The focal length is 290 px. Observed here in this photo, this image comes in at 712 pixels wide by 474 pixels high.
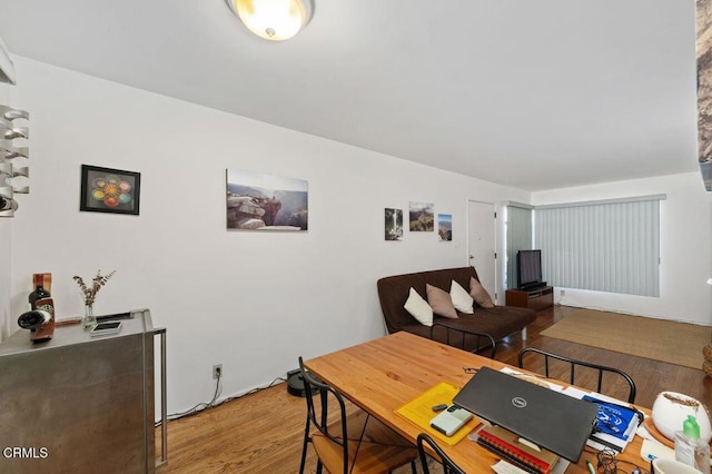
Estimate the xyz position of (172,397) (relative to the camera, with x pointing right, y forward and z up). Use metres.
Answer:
(-1.34, 2.13, -1.18)

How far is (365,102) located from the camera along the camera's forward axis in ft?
7.33

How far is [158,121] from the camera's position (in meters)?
2.10

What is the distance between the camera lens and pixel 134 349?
1.39m

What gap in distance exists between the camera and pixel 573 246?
19.0 feet

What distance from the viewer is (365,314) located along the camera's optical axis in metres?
3.30

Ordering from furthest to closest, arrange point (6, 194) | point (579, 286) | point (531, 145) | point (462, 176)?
point (579, 286)
point (462, 176)
point (531, 145)
point (6, 194)

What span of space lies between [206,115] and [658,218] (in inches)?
267

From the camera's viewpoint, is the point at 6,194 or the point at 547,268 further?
the point at 547,268

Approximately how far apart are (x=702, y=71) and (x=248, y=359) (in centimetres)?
287

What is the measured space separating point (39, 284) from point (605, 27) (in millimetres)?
3221

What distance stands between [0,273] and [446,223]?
4316 millimetres

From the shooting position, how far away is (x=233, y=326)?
95.0 inches

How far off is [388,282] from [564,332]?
293 centimetres

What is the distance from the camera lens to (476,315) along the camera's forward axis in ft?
12.0

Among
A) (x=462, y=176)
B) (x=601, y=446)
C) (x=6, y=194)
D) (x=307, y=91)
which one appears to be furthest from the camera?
(x=462, y=176)

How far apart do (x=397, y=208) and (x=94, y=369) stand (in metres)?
3.08

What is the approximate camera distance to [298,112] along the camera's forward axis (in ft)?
7.89

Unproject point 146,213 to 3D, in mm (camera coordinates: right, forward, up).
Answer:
(-1469, 2043, 168)

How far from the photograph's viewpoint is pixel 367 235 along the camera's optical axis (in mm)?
3350

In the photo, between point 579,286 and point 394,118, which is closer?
point 394,118

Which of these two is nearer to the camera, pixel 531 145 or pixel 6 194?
pixel 6 194

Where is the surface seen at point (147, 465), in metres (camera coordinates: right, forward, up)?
(-1.00, 1.40, -1.10)
